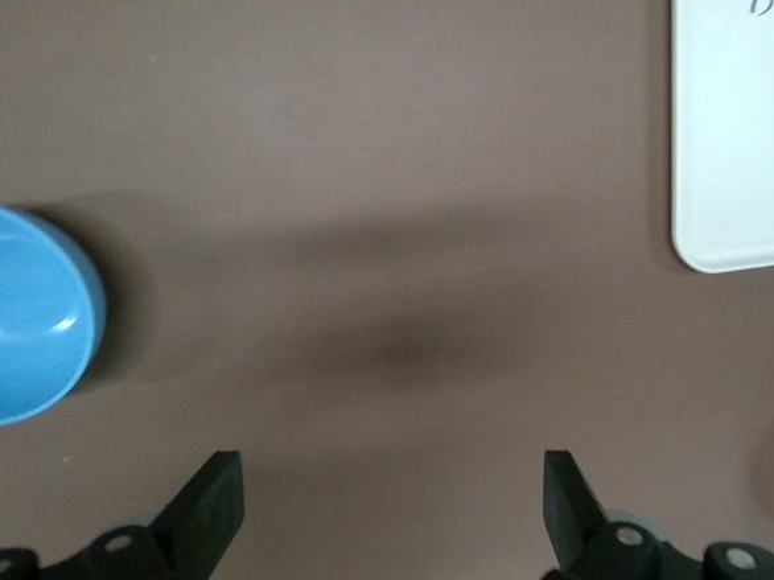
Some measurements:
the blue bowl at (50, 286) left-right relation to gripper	left
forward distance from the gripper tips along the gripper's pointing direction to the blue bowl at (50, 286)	166 millimeters
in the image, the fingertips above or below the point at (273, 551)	above
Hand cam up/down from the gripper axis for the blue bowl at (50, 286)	up
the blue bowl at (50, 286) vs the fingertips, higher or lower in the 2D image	higher
